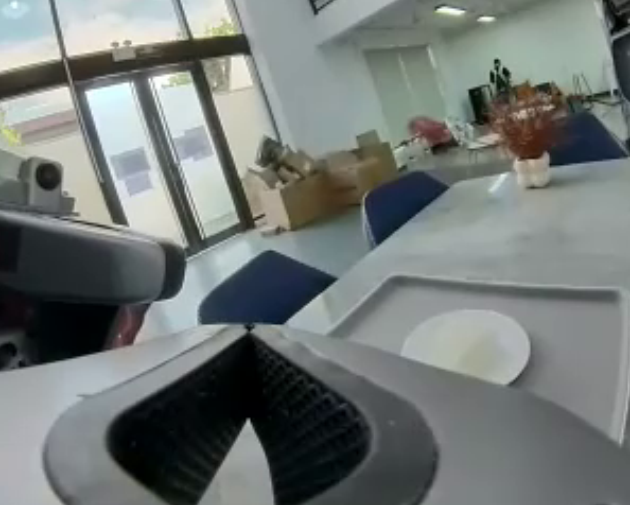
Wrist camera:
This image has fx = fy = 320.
Question: From the camera, how far is the surface at (240, 5)? Measure in m.
Answer: Around 3.54 m

Question: From the camera, how far is the surface at (183, 175)? Measure in m.
Answer: Around 3.54 m

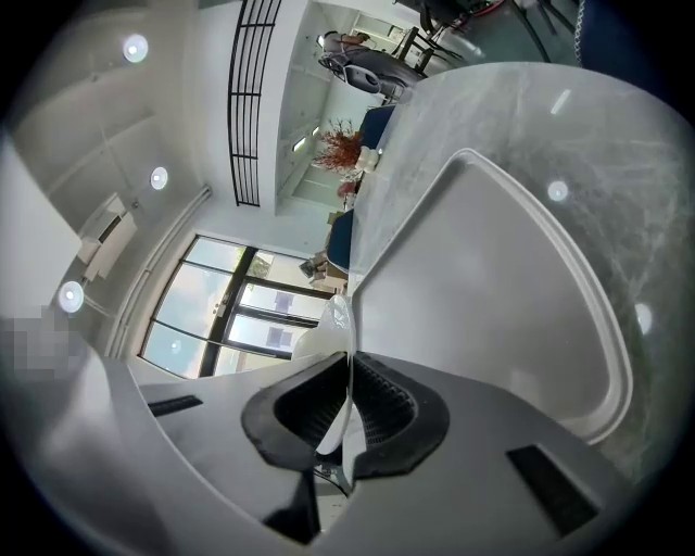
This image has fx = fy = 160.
Question: From the camera, how far is the surface at (415, 266)? Measure in m.
Answer: Around 0.22 m

Question: From the camera, how far is the surface at (468, 200)? Measure in m.
Answer: Around 0.14 m

